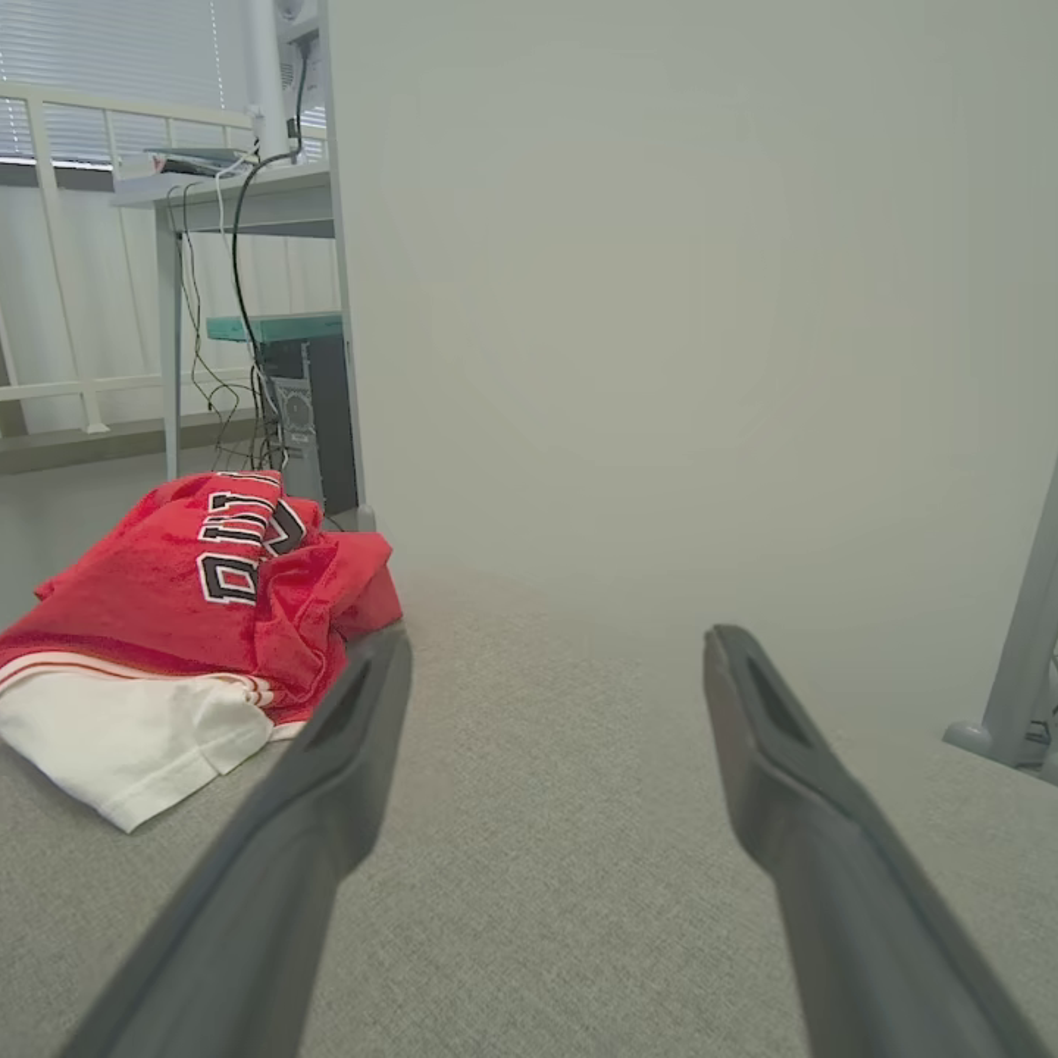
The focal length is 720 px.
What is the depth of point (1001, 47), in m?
0.495
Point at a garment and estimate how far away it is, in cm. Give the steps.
Pixel: (180, 632)
Endpoints: (56, 785), (312, 500)
Apparent size = √((312 − 56)² + (785 − 500)²) = 383 px
Physical size ≈ 19.9 cm
Distance = focal length × physical size ÷ apparent size = 720 × 19.9 ÷ 383 = 37.4 cm
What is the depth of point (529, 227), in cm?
82.4
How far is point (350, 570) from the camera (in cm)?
41.2
